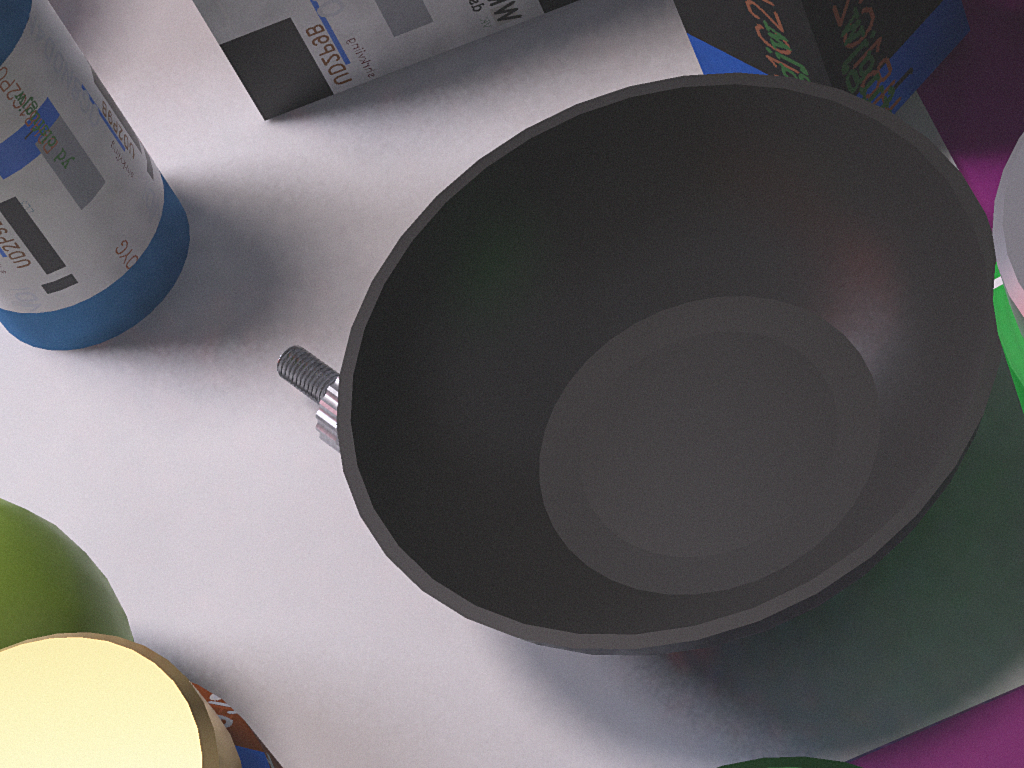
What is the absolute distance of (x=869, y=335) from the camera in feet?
1.978

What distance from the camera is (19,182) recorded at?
63.2 centimetres

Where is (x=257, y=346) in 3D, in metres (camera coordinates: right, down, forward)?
(-0.056, -0.008, 0.660)

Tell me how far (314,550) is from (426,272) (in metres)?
0.063

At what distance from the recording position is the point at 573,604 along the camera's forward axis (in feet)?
1.910

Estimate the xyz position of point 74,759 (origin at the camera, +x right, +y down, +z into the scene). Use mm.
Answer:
(-68, 59, 472)

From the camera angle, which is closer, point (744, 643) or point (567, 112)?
point (744, 643)

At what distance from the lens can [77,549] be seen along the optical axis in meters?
0.585

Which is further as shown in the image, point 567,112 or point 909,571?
point 567,112

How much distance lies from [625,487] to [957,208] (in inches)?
3.43

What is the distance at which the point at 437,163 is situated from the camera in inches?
26.53

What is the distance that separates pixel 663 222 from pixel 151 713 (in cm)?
19.5

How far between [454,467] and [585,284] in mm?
50

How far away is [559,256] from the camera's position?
0.625 meters

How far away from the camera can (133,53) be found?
2.375 feet

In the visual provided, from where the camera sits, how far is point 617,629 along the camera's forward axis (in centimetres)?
57.1

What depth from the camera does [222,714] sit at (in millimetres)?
491

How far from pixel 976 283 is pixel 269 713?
16.4 cm

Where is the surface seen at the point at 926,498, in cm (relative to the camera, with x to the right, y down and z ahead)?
(7.4, 2.0, 53.9)

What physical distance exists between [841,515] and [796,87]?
8.7 cm
